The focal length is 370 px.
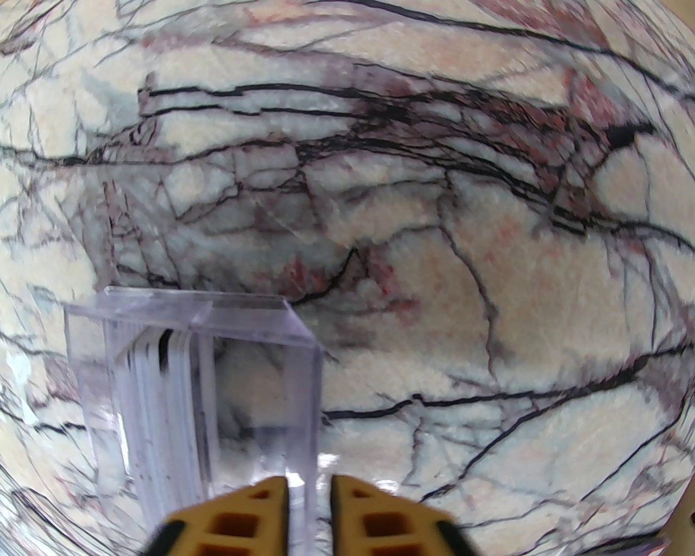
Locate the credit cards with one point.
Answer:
(163, 413)

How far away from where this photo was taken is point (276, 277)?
0.145 meters

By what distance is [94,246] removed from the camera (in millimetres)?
159

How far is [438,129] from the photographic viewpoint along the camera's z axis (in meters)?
0.131

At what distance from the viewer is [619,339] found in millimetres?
121

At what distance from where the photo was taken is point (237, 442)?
0.497 feet

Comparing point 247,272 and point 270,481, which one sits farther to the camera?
point 247,272

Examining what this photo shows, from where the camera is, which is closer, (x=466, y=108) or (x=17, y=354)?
(x=466, y=108)

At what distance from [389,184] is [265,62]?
0.080m

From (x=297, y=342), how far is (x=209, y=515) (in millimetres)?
85

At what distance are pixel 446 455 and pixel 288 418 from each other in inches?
2.81

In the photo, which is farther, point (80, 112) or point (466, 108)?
point (80, 112)

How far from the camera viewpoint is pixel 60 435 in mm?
174

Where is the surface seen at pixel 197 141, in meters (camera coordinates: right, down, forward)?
(-0.052, -0.062, 0.148)

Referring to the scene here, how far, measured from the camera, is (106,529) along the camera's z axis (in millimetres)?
175

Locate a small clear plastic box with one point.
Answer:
(201,379)

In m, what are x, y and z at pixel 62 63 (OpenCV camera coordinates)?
(-0.169, -0.147, 0.162)

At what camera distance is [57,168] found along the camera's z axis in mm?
163

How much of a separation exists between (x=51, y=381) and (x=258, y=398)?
0.460ft
